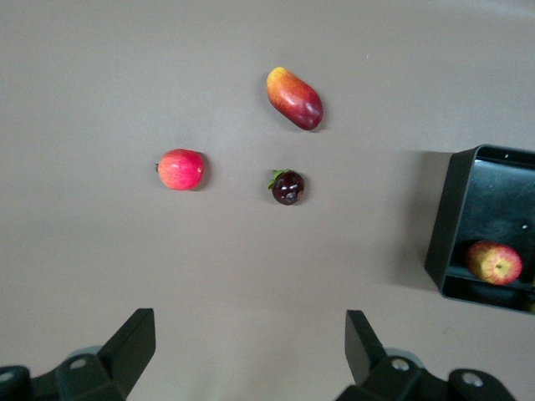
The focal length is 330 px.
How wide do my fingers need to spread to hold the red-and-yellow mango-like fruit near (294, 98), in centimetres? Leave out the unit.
6.3

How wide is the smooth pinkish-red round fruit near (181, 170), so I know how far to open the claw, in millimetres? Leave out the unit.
85

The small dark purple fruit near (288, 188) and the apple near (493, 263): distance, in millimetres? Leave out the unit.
354

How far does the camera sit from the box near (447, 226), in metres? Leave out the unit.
0.524

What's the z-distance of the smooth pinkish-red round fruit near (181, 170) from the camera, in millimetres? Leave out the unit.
562

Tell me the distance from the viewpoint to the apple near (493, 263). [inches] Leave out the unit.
20.4

